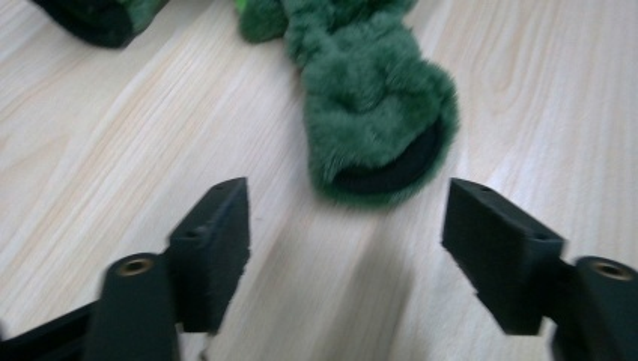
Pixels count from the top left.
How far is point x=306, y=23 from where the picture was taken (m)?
I'd estimate 0.138 m.
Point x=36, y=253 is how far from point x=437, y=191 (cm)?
It's about 15.5 cm.
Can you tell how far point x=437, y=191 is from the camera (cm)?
About 13.3 cm.
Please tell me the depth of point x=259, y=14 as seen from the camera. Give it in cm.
Depth: 15.1 cm.
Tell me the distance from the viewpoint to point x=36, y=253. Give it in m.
Roughly 0.119 m from the viewpoint.
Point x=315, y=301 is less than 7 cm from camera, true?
no
